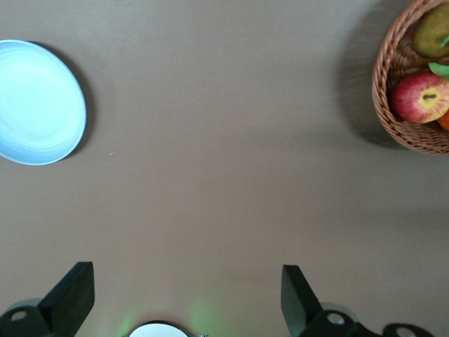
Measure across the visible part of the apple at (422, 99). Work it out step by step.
Real size ≈ 7.0 cm
Opposite edges: (422, 71), (422, 123)
Size in the image = 123 − 71 = 52 px
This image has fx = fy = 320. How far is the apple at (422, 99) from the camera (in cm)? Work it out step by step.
Distance = focal length × real size ÷ size in the image = 320 × 7.0 ÷ 52 = 43.1 cm
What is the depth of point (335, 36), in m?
0.47
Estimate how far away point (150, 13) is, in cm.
46.7
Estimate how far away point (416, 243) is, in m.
0.59
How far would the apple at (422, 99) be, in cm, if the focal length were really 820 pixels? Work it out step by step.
Distance = focal length × real size ÷ size in the image = 820 × 7.0 ÷ 52 = 110.4 cm
